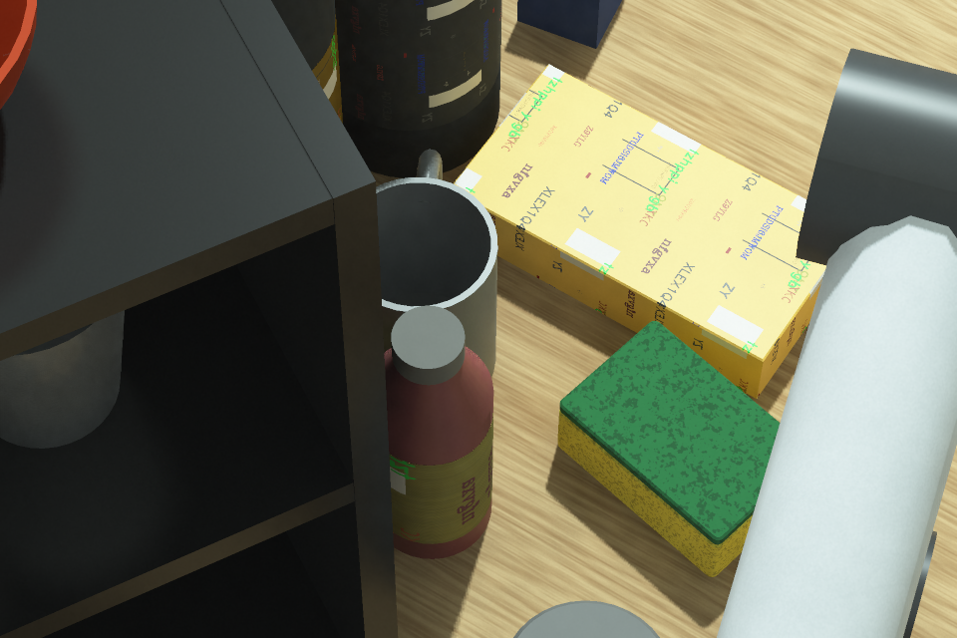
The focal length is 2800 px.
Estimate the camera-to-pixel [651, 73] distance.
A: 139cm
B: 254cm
A
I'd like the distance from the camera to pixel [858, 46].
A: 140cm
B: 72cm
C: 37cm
A
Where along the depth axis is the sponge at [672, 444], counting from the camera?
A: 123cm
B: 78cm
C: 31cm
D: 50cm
A
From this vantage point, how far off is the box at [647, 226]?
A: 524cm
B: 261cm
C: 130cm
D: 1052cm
C
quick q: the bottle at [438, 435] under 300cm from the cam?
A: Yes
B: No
A
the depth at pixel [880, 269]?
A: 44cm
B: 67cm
B
